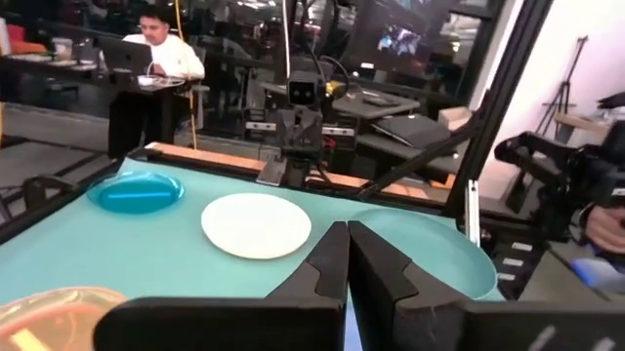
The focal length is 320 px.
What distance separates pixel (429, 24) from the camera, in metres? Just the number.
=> 1.148
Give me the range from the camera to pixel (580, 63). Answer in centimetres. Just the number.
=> 277.1
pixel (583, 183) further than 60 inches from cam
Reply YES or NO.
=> NO
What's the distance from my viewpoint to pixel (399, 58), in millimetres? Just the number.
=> 1100
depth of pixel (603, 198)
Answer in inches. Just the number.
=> 23.3
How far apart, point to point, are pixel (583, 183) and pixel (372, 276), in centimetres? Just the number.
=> 79.4
